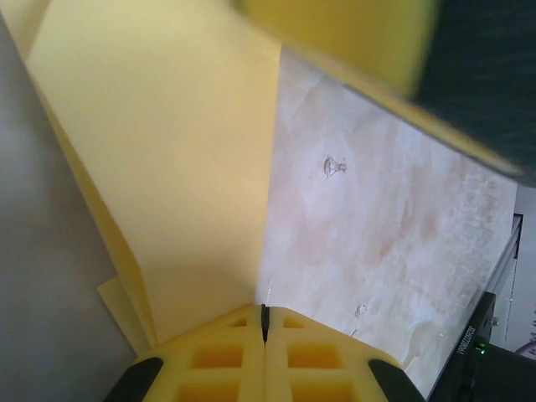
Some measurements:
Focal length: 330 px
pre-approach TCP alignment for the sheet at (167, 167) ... 2.1 cm left, 4.8 cm up
